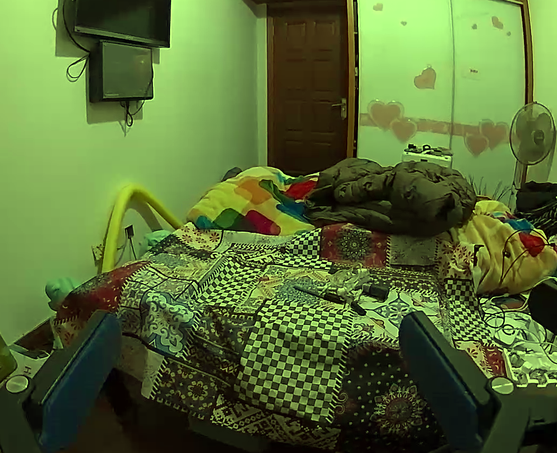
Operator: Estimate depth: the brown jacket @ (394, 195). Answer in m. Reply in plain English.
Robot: Looks like 0.94 metres.
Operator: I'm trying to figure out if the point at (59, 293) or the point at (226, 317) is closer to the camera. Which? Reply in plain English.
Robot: The point at (226, 317), by the look of it.
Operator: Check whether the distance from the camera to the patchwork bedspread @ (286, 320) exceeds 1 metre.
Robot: no
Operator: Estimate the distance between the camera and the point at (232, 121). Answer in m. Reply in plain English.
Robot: The point at (232, 121) sits about 2.71 metres away.
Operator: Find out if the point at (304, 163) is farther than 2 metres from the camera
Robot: yes
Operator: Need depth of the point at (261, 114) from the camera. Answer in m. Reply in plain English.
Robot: It's roughly 3.25 metres from the lens.
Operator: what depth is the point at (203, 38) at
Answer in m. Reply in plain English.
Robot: The depth is 2.08 metres.
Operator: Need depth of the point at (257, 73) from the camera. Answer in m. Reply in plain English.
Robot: Roughly 3.12 metres.
